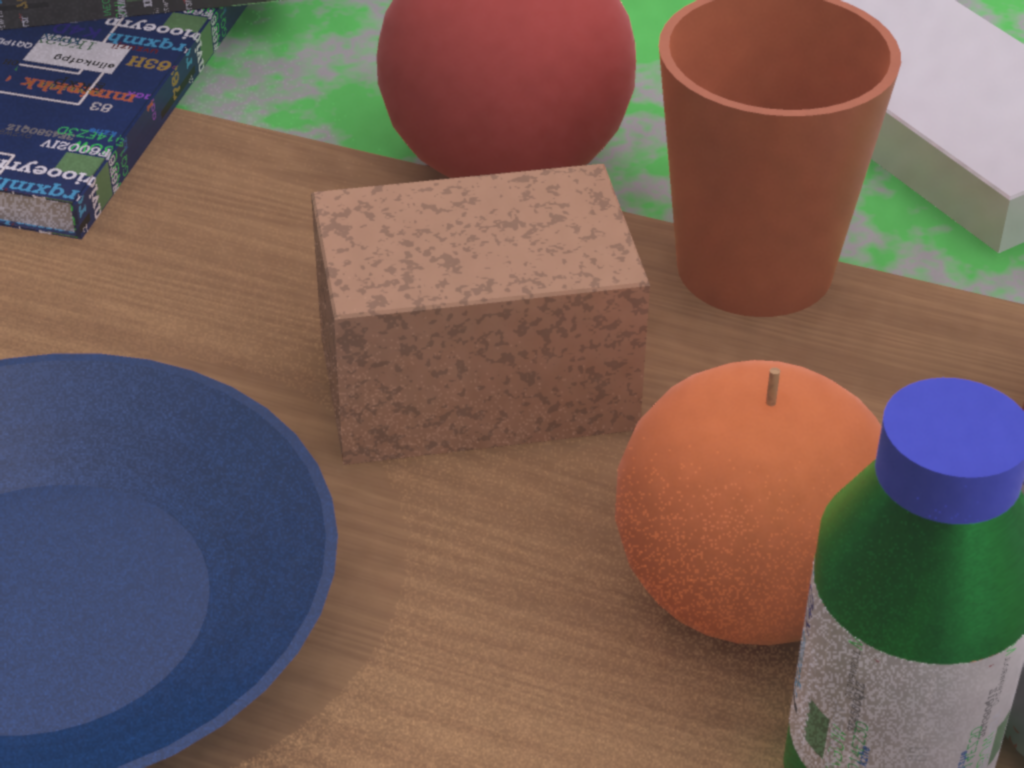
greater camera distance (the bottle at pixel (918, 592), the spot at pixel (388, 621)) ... the spot at pixel (388, 621)
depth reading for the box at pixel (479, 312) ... 0.527 meters
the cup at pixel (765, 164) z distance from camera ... 0.560 meters
